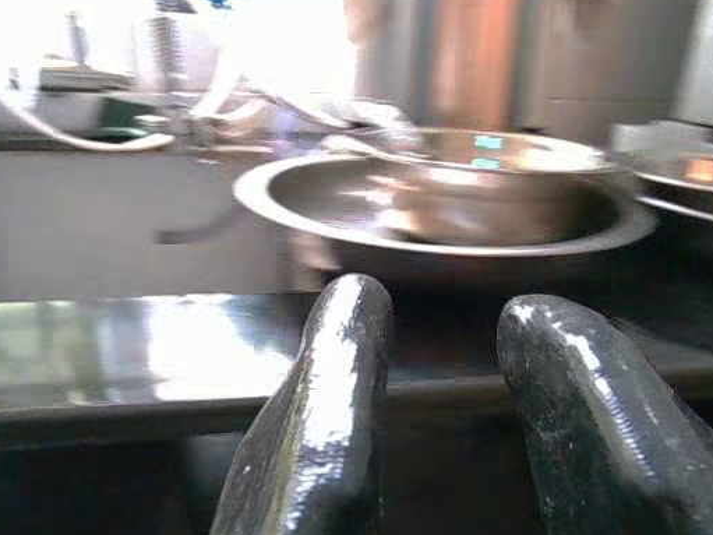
If I'm looking through this camera, how far away is pixel (557, 203)?
A. 0.069 m
B. 0.107 m
C. 0.261 m
D. 0.167 m
C.
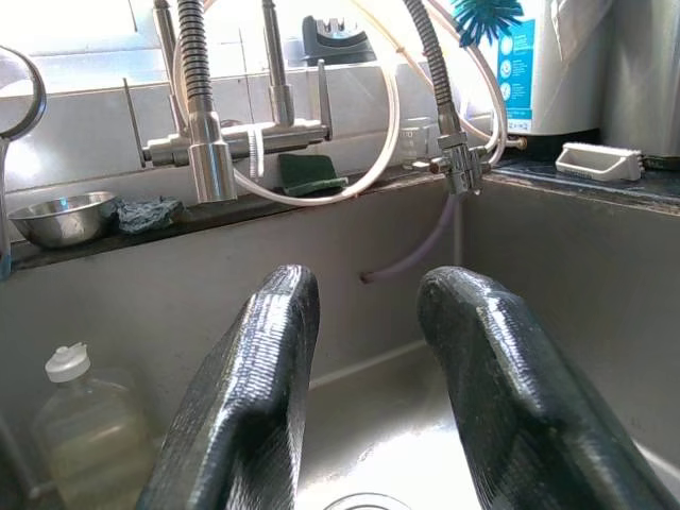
If I'm looking through this camera, how far away is pixel (219, 193)?
A. 0.519 m
B. 0.238 m
C. 0.109 m
B.
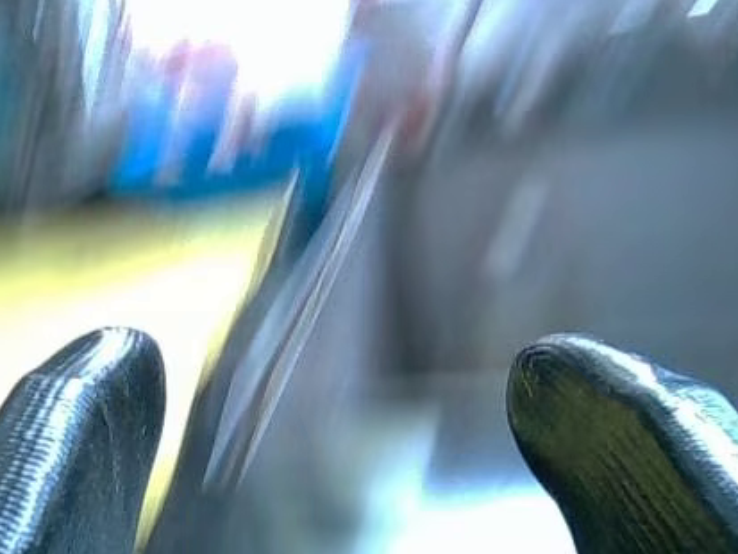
If I'm looking through this camera, how far away is pixel (134, 447)?
A. 0.047 m
B. 0.087 m
B.
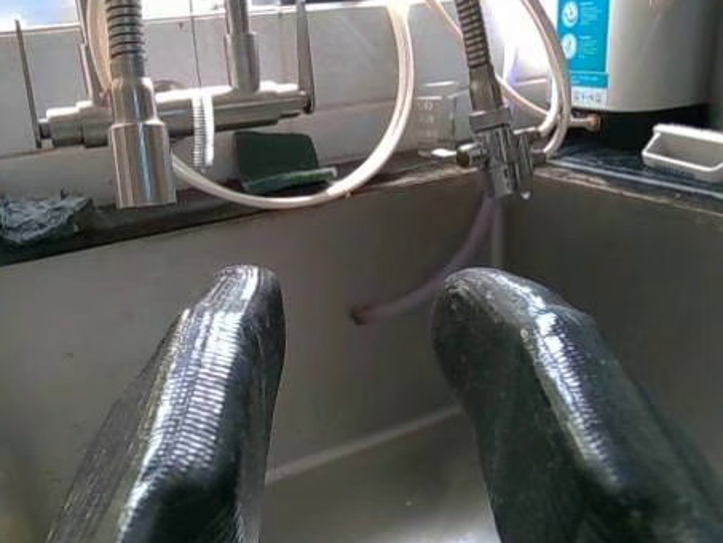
If I'm looking through this camera, how far away is pixel (128, 203)?
A. 0.069 m
B. 0.243 m
C. 0.129 m
B.
